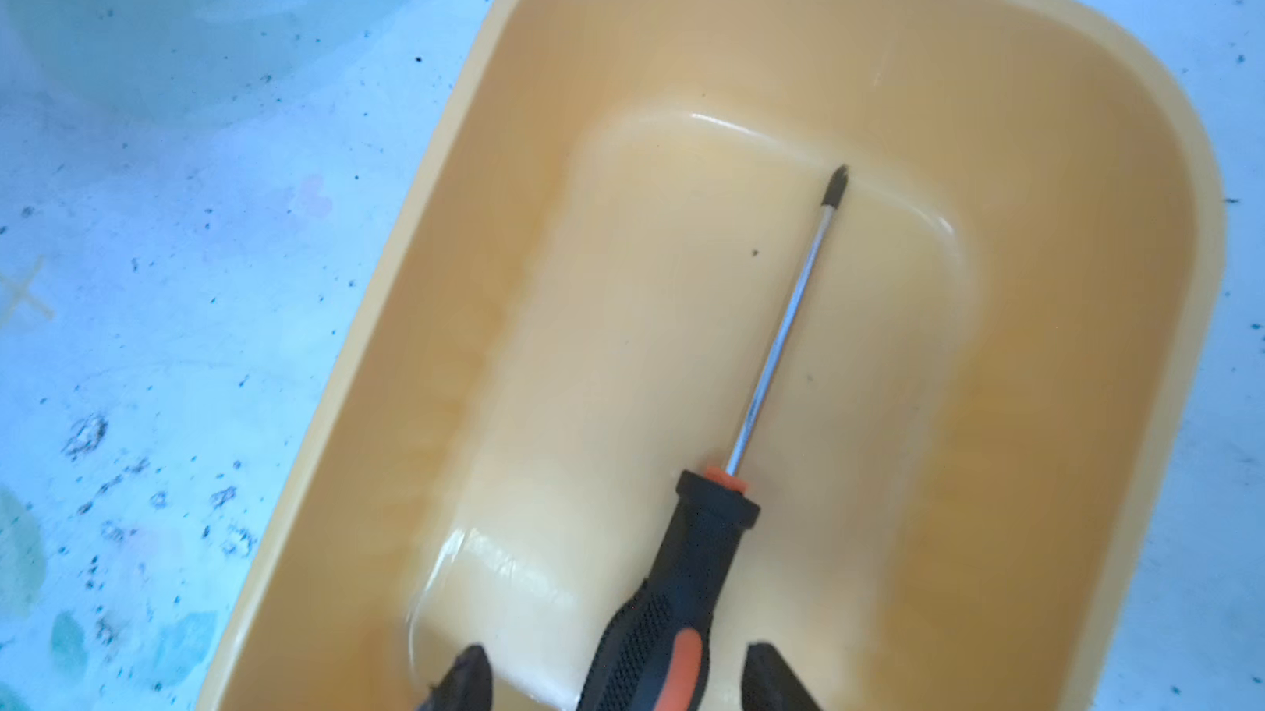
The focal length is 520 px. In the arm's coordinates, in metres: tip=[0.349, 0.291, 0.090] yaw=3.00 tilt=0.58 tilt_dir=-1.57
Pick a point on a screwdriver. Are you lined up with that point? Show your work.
Screwdriver: pixel (650, 664)
Where the gripper would land: (641, 567)
Offset right in the picture ≈ 0.003 m
Offset up in the picture ≈ -0.020 m
Picture right, in the arm's axes = (cos(yaw), sin(yaw)) = (cos(3.00), sin(3.00)) = (-0.990, 0.141)
Picture up, in the arm's axes = (-sin(yaw), cos(yaw)) = (-0.141, -0.990)
Move = offset right × picture right + offset up × picture up = 0.003 × (-0.990, 0.141) + (-0.020) × (-0.141, -0.990) = (0.000, 0.020) m
Goal = tip + move = (0.349, 0.291) + (0.000, 0.020) = (0.349, 0.311) m
Length of the move = √(0.000² + 0.020²) = 0.02000 m
Lined up (within 0.02 m)? 0.02000 ≥ 0.02, so no
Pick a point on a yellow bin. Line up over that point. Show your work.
Yellow bin: pixel (723, 44)
Where the gripper would land: (641, 567)
Offset right in the picture ≈ 0.024 m
Offset up in the picture ≈ 0.145 m
Picture right, in the arm's axes = (cos(yaw), sin(yaw)) = (cos(3.00), sin(3.00)) = (-0.990, 0.141)
Picture up, in the arm's axes = (-sin(yaw), cos(yaw)) = (-0.141, -0.990)
Move = offset right × picture right + offset up × picture up = 0.024 × (-0.990, 0.141) + 0.145 × (-0.141, -0.990) = (-0.044, -0.140) m
Goal = tip + move = (0.349, 0.291) + (-0.044, -0.140) = (0.305, 0.151) m
Length of the move = √((-0.044)² + (-0.140)²) = 0.147 m
Already lined up (within 0.02 m)? 0.147 ≥ 0.02, so no
